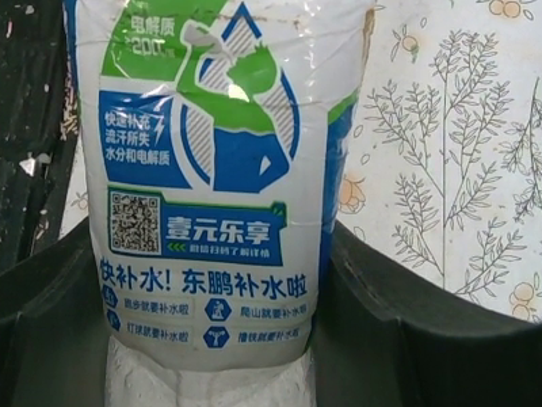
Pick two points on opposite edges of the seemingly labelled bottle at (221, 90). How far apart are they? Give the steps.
Actual span ≈ 4.9 cm
Edge pixels: (76, 90), (358, 90)
Apparent span = 358 − 76 = 282 px
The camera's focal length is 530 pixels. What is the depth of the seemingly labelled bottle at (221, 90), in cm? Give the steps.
Depth = focal length × actual span ÷ apparent span = 530 × 4.9 ÷ 282 = 9.2 cm
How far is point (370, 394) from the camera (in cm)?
7.1
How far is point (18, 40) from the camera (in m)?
0.325
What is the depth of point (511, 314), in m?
0.262
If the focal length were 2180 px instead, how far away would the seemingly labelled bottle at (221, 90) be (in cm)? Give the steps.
Depth = focal length × actual span ÷ apparent span = 2180 × 4.9 ÷ 282 = 37.9 cm
